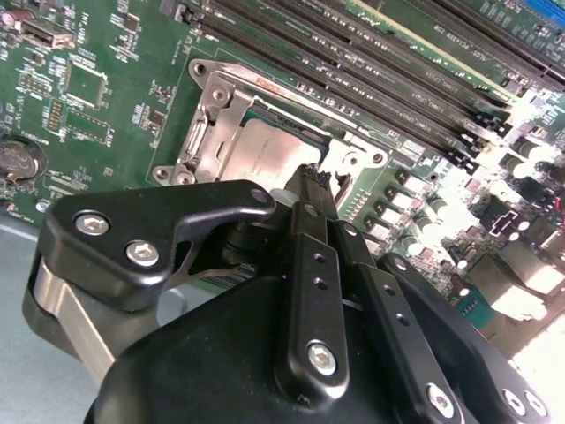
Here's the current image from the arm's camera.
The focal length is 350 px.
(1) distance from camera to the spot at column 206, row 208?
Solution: Around 3.7 inches.
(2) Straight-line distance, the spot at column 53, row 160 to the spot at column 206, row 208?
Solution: Around 5.0 inches.
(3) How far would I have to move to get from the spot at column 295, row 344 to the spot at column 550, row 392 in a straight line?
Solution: Around 7.0 inches.
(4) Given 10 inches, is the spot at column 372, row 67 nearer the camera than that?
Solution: Yep.
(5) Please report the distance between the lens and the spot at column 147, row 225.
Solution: Around 3.1 inches.
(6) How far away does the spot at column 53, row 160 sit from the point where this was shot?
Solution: Around 6.9 inches.
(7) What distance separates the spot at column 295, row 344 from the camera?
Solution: Around 2.5 inches.
